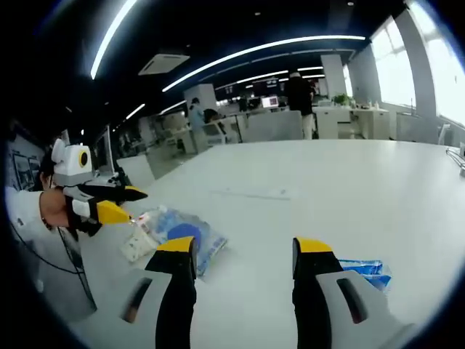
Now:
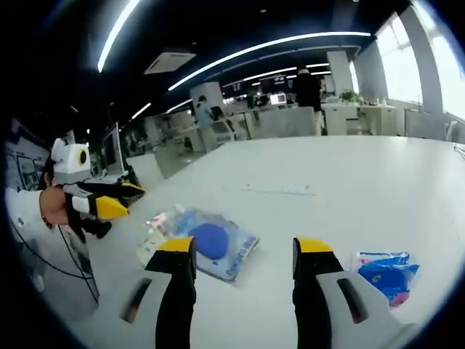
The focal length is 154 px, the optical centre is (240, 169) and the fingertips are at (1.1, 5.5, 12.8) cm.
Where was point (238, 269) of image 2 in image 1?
[207, 265]
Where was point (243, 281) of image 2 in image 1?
[211, 277]
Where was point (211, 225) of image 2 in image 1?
[187, 225]
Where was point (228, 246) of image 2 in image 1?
[201, 244]
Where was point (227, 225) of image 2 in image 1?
[202, 226]
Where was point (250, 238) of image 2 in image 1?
[219, 238]
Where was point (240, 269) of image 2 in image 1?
[208, 265]
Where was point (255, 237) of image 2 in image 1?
[224, 237]
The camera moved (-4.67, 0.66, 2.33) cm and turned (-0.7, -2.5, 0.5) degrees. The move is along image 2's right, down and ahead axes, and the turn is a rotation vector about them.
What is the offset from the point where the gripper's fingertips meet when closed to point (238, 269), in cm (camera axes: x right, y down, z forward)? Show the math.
Match in image 1: (207, 265)
Lens distortion: too large to triangulate
Depth ≈ 22.5 cm
Right of the camera ≈ -0.3 cm
Down from the camera ≈ 17.2 cm
Offset = (right, down, depth) - fingertips = (-0.3, 17.2, 22.5) - (1.1, 5.5, 12.8) = (-1.4, 11.7, 9.7) cm
Is that point where the fingertips would close? no
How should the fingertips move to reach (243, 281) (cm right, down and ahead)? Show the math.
Match in image 1: (211, 277)
Lens distortion: too large to triangulate
Depth ≈ 21.9 cm
Right of the camera ≈ 0.4 cm
Down from the camera ≈ 19.8 cm
Offset = (right, down, depth) - fingertips = (0.4, 19.8, 21.9) - (1.1, 5.5, 12.8) = (-0.7, 14.3, 9.1) cm
Is that point where the fingertips would close? no
